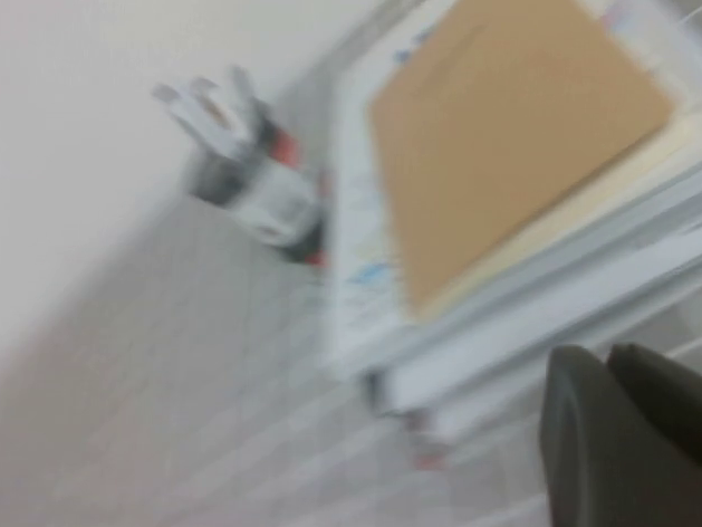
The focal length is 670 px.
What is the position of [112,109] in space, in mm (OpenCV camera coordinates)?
(-281, -181, 796)

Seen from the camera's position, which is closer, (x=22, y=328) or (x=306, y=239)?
(x=306, y=239)

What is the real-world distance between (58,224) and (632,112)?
0.815 m

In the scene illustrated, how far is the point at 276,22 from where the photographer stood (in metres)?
0.732

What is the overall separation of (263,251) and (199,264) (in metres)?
0.134

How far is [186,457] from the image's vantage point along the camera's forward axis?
50.7cm

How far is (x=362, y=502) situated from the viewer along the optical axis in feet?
1.148

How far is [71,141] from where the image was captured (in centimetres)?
82.2

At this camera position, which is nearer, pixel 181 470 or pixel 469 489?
pixel 469 489

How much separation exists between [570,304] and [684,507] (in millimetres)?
230

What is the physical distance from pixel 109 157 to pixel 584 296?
69.6 centimetres

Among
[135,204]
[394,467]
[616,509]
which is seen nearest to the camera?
[616,509]

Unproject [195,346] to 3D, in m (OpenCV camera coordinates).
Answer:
(-0.140, 0.075, 0.606)

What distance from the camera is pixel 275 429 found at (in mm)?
442

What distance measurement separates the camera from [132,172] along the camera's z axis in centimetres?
85.7

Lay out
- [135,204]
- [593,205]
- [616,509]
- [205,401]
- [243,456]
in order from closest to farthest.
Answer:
1. [616,509]
2. [593,205]
3. [243,456]
4. [205,401]
5. [135,204]

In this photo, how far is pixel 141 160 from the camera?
84.4 cm

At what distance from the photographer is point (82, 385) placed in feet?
2.532

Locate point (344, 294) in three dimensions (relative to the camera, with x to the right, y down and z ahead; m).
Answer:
(-0.004, 0.016, 0.357)

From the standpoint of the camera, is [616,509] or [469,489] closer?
[616,509]

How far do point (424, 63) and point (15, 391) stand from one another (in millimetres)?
831

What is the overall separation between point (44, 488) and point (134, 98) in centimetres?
43.7

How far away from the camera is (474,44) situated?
0.368 metres
